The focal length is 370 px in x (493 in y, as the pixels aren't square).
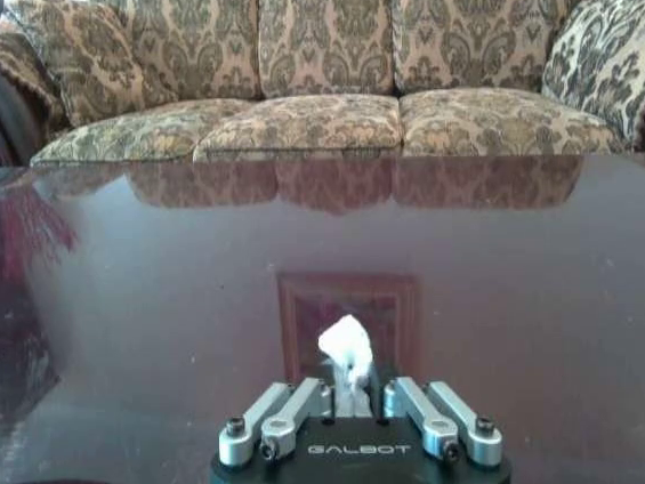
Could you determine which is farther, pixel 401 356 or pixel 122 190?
pixel 122 190

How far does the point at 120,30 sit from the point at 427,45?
115.7cm

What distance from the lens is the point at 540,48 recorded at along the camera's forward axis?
51.02 inches

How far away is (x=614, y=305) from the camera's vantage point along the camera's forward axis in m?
0.276

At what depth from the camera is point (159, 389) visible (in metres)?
0.243

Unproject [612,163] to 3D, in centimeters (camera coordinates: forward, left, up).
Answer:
(51.4, -40.5, 8.2)

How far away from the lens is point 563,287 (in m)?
0.300

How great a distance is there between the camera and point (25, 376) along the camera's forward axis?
263mm

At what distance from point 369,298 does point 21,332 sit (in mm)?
286

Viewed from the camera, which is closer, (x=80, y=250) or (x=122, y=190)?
(x=80, y=250)

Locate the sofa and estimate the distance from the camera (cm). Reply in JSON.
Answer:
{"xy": [324, 43], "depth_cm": 143.5}

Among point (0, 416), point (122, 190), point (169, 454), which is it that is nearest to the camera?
point (169, 454)

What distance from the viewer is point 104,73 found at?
1.274 m

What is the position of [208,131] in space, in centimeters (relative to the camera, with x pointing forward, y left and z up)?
(113.5, 34.6, 25.0)

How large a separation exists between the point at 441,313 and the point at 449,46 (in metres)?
1.254

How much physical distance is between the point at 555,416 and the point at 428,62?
1318 mm

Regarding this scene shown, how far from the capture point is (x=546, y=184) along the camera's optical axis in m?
0.471

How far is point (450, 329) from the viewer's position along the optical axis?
27.1 cm

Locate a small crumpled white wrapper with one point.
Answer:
(346,346)
